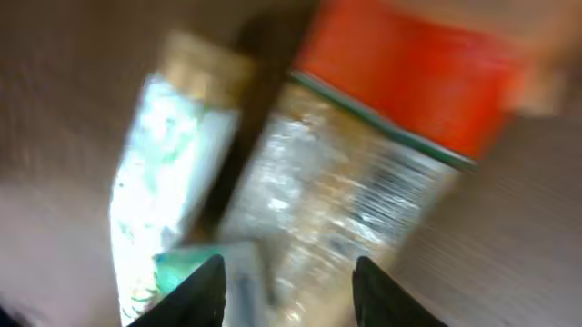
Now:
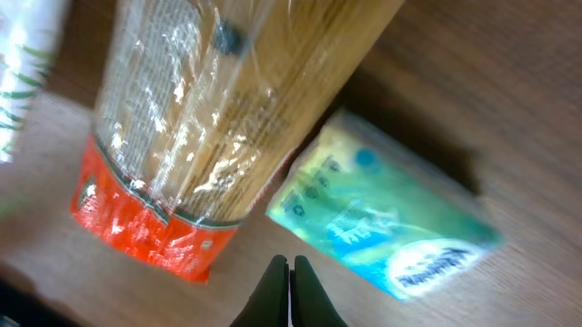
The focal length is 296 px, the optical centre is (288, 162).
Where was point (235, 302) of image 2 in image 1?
out of view
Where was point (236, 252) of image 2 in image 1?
out of view
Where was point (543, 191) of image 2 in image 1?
out of view
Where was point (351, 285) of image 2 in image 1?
out of view
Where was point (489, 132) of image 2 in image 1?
out of view
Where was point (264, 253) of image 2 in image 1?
out of view
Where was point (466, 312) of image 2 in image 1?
out of view
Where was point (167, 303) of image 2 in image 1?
out of view
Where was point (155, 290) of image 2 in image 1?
out of view
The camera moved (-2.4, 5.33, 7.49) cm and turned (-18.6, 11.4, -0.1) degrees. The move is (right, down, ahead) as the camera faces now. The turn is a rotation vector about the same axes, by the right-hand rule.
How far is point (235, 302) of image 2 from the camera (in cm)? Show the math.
Same point in image 1: out of view, so can't triangulate
Depth ≈ 19.4 cm
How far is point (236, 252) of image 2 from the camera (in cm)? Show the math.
Same point in image 1: out of view, so can't triangulate
Depth ≈ 17.3 cm
